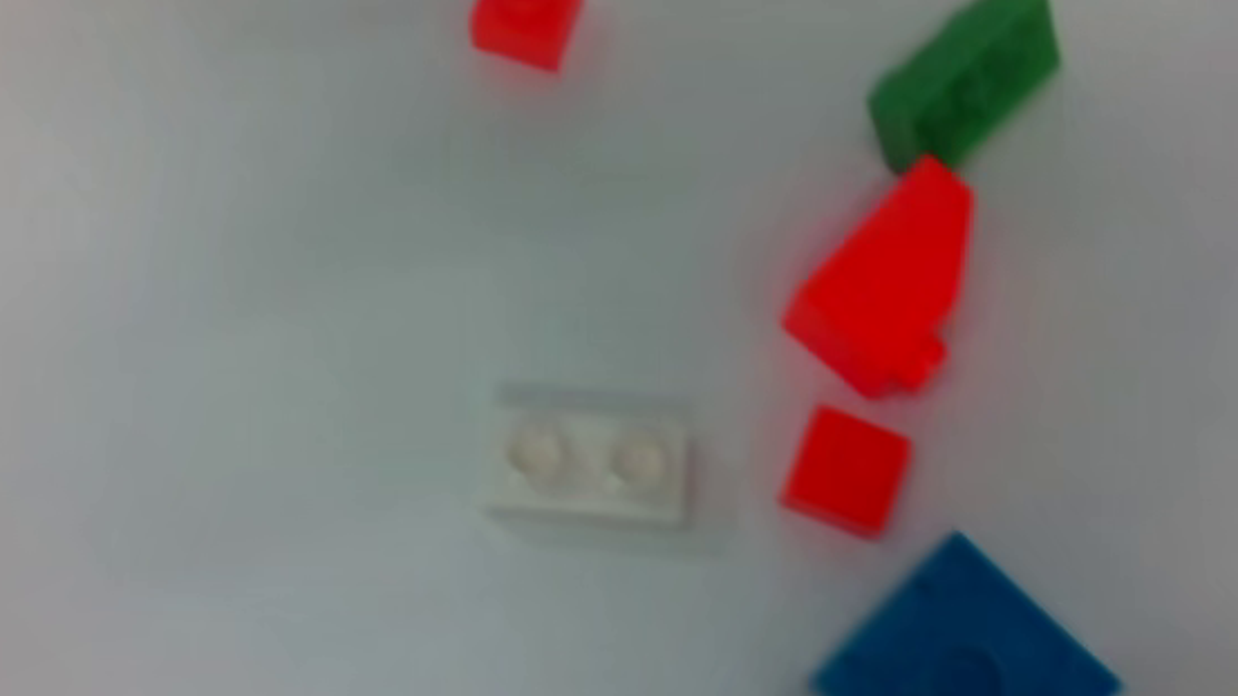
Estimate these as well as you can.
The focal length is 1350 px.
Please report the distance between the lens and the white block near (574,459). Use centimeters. Roughly 21.2cm
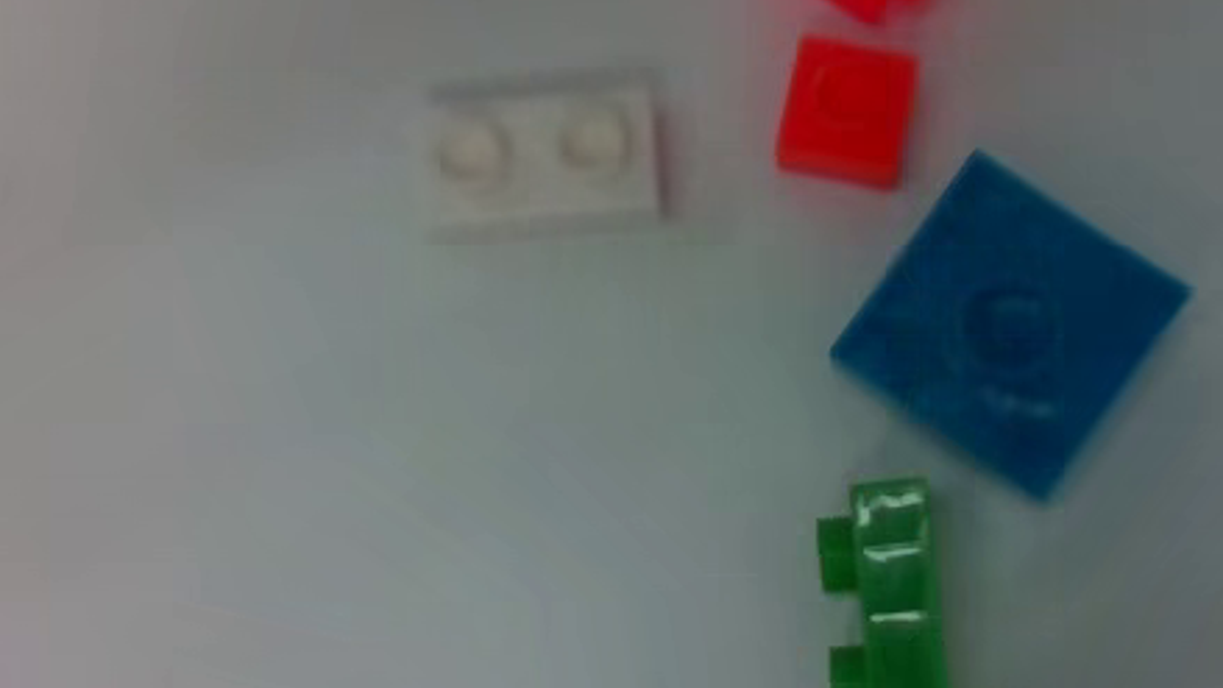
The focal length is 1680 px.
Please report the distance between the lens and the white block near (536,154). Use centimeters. Roughly 21.7cm
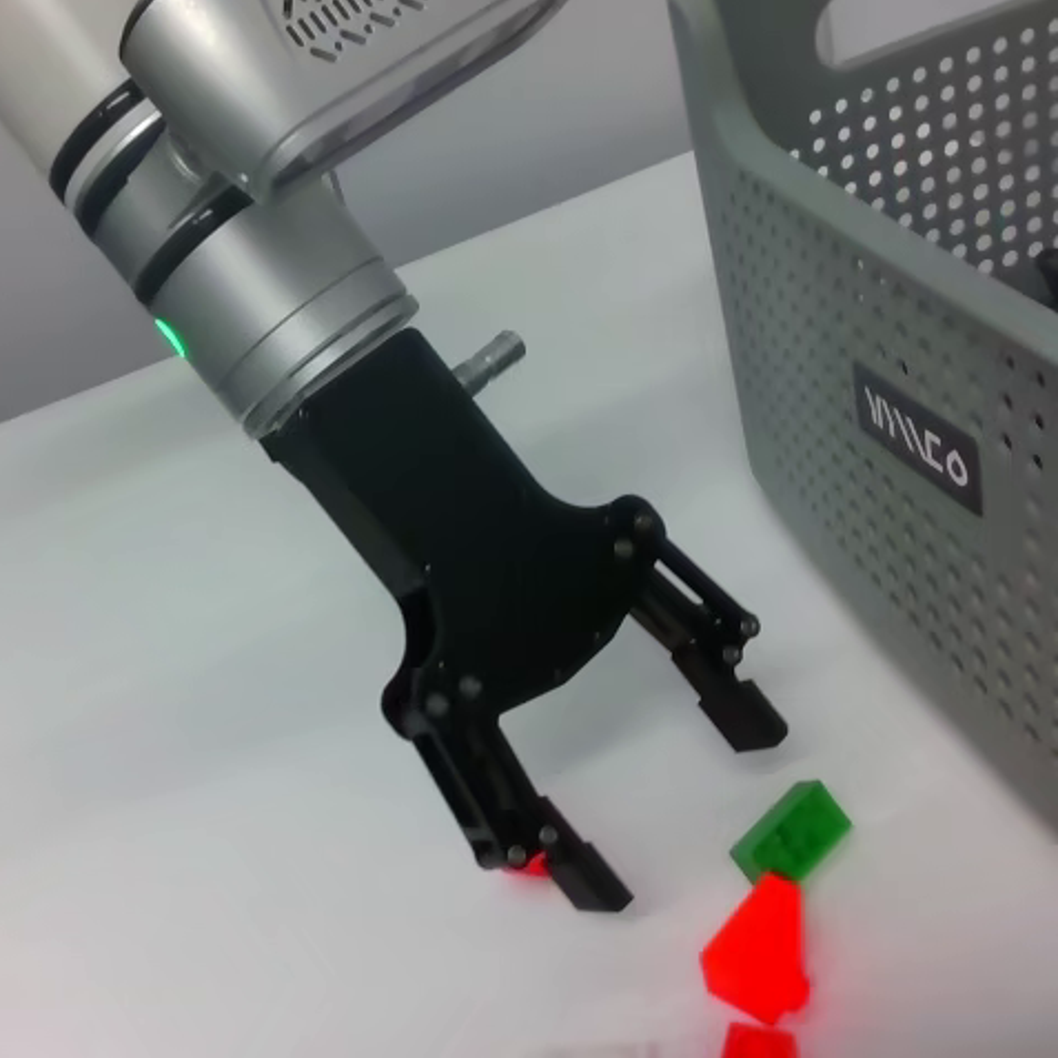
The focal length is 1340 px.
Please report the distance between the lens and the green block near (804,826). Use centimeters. Roughly 36.7cm
